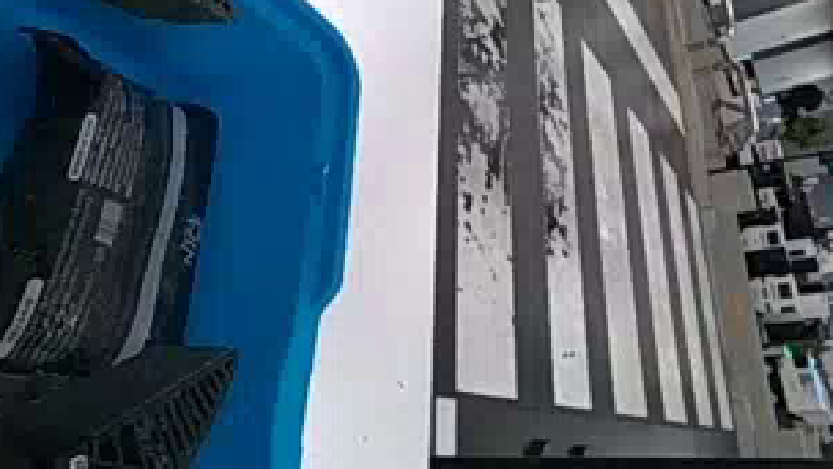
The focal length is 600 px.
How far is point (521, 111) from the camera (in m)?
2.672
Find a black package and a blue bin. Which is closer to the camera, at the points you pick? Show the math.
Black package: pixel (83, 250), depth: about 18.8 cm
Blue bin: pixel (264, 67), depth: about 26.6 cm
Compare the depths: 18.8 < 26.6
Answer: black package
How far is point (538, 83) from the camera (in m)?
2.936
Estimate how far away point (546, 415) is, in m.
2.235
